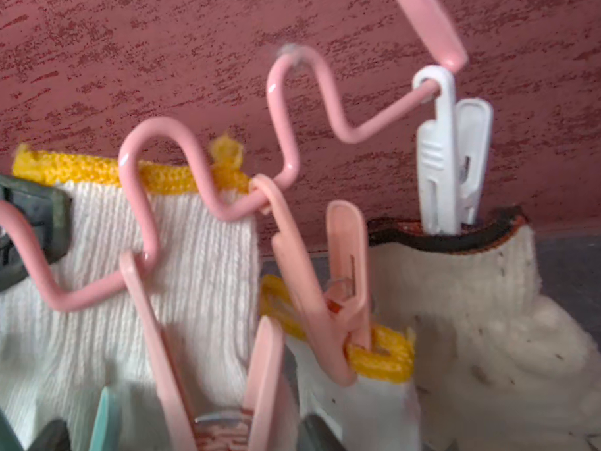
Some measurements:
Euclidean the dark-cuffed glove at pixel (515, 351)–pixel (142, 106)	561 mm
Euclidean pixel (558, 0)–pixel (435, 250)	408 mm
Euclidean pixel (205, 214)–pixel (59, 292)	40 mm
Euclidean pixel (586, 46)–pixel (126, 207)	564 mm
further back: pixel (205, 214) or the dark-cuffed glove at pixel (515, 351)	the dark-cuffed glove at pixel (515, 351)
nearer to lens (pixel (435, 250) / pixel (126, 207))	pixel (126, 207)
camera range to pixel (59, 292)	98 mm
